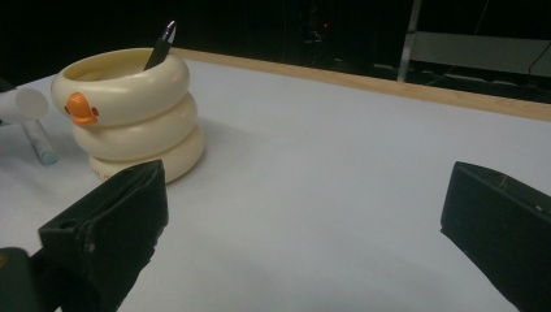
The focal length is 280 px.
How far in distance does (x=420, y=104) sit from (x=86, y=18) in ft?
2.857

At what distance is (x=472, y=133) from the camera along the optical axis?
0.952 ft

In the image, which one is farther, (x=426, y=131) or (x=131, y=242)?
(x=426, y=131)

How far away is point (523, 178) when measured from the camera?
9.20 inches

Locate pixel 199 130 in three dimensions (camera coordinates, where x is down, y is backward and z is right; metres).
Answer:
(-0.024, -0.268, -0.072)

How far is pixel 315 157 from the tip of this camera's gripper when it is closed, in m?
0.162

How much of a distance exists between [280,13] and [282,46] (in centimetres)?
17.4

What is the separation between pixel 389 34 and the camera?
1.603 m

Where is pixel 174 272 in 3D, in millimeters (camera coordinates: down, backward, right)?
(76, -183, -65)

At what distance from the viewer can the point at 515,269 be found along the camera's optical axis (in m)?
0.065

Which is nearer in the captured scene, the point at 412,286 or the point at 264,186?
the point at 412,286

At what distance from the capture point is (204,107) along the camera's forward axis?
37.3 centimetres

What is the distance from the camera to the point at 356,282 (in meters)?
0.170

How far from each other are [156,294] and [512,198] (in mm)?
182

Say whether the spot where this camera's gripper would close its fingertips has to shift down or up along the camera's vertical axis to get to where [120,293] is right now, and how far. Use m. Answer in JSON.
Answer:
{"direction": "down", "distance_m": 0.024}

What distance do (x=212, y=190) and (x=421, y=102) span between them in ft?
0.912

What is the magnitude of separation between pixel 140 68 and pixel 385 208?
9.62 inches

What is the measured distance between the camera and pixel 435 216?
0.680 feet

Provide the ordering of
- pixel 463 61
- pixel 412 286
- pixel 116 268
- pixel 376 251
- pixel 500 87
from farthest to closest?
pixel 500 87 → pixel 463 61 → pixel 376 251 → pixel 412 286 → pixel 116 268

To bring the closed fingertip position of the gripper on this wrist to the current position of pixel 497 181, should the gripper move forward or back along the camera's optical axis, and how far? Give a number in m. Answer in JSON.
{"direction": "back", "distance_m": 0.041}

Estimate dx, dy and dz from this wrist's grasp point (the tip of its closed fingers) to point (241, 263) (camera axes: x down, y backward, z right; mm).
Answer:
(64, -74, -31)

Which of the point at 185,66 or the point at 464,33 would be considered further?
the point at 464,33

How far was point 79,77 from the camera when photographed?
230 millimetres

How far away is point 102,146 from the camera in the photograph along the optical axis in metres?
0.211

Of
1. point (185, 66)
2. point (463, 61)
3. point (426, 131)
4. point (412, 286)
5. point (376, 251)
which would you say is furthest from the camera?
point (463, 61)

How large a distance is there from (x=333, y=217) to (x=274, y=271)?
0.200 ft

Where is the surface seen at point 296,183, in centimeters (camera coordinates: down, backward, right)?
(2.4, -24.4, 1.9)
